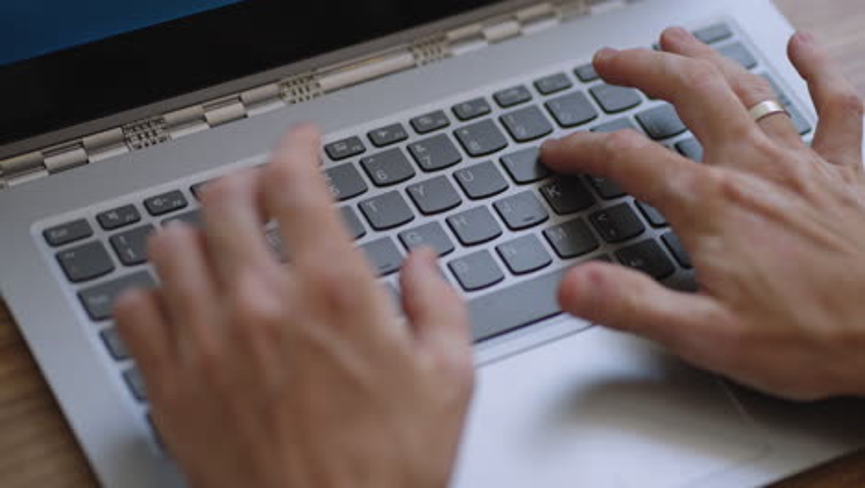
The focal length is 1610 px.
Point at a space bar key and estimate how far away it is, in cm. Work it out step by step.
Pixel: (514, 305)
Edges: (472, 326), (566, 270)
Apparent size = √((566 - 472)² + (326 - 270)²) = 109 px
Actual size ≈ 4.0 cm
Depth = focal length · actual size / apparent size = 1610 · 4.0 / 109 = 59.1 cm
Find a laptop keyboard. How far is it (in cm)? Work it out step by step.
Pixel: (442, 202)
Edges: (60, 268), (808, 130)
Apparent size = √((808 - 60)² + (268 - 130)²) = 761 px
Actual size ≈ 28.9 cm
Depth = focal length · actual size / apparent size = 1610 · 28.9 / 761 = 61.1 cm
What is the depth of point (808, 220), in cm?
57.9
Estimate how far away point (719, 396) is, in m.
0.571
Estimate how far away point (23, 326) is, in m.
0.570
